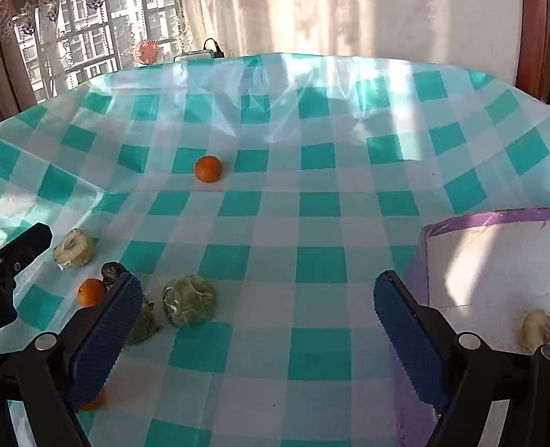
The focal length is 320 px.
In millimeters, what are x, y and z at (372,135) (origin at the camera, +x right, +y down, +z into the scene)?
(166, -146, 504)

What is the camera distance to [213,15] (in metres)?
1.002

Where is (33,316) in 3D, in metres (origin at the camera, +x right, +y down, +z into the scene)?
(-0.295, 0.125, 0.297)

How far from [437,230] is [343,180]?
0.829 feet

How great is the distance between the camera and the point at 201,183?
0.501 meters

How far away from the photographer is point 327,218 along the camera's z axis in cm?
41.5

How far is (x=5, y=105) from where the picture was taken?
0.655 metres

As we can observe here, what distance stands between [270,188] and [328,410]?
0.326 meters

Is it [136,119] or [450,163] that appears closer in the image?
[450,163]

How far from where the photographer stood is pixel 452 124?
1.484ft

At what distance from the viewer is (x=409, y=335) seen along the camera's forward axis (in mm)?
86

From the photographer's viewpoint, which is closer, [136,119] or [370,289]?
[370,289]

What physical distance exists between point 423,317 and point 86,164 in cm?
54.1

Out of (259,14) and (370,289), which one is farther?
(259,14)

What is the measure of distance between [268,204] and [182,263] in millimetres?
149

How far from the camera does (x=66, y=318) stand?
302 mm

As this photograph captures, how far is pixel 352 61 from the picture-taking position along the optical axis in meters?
0.502
